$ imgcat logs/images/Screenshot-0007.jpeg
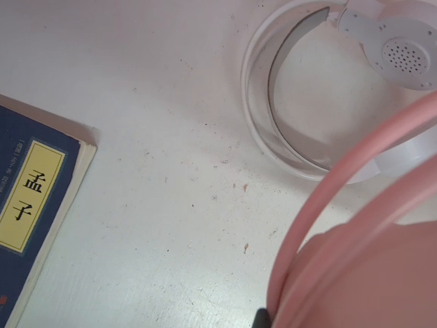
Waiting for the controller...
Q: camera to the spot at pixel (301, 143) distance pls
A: Around 28.6 centimeters.
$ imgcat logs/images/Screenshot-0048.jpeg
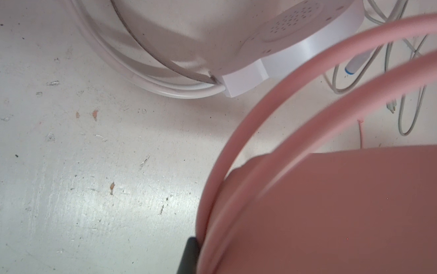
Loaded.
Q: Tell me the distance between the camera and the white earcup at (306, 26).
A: Around 16.7 centimeters.
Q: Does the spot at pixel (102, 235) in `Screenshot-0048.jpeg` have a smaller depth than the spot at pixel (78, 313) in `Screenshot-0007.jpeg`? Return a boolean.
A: True
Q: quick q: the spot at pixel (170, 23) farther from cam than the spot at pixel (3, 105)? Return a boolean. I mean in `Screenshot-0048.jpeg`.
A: True
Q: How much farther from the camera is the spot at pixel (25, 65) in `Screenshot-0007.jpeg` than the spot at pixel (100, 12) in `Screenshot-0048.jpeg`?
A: 13.7 centimeters.
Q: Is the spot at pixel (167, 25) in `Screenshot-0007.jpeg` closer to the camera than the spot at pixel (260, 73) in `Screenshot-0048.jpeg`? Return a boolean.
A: False
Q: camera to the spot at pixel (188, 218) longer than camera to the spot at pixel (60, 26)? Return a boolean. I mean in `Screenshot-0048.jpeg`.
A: True
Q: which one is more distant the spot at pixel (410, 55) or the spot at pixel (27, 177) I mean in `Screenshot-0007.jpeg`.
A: The spot at pixel (27, 177).
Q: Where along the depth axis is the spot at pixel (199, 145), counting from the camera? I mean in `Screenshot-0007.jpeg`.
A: Around 28.7 centimeters.
